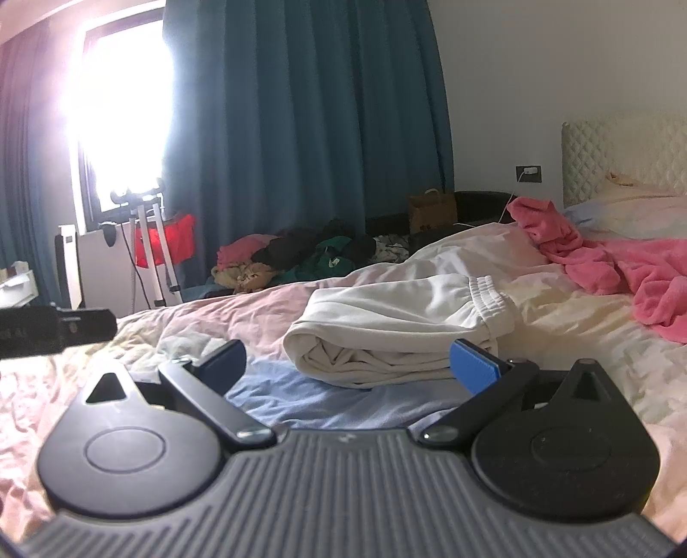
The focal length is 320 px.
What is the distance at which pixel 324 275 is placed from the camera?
4.403 ft

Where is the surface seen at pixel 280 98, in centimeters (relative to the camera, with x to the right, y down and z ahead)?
(-38.4, -100.6, 160.1)

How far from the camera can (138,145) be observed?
1.534 m

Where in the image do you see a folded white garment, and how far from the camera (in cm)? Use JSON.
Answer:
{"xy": [399, 326], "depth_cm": 41.0}

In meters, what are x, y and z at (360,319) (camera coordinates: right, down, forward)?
(0.018, 0.062, 0.426)

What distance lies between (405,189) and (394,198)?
3.93 inches

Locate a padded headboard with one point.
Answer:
[623, 155]

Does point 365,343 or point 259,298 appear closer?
point 365,343

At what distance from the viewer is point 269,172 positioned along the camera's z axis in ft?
5.524

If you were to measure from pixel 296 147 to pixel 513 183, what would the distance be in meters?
1.232

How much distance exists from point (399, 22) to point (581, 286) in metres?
2.068

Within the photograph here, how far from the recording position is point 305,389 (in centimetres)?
43.0

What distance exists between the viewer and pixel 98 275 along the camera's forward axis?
4.969ft

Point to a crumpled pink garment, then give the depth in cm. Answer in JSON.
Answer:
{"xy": [614, 265], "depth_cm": 53.1}

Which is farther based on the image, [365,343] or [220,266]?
[220,266]

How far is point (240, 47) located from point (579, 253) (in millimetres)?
1971

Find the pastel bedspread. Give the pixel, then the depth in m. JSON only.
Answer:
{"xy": [301, 395], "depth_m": 0.418}

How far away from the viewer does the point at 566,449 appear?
0.044m

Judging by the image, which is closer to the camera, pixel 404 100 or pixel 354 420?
pixel 354 420

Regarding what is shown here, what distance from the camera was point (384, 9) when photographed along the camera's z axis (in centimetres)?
160.7

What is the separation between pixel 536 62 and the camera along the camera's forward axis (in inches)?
43.36
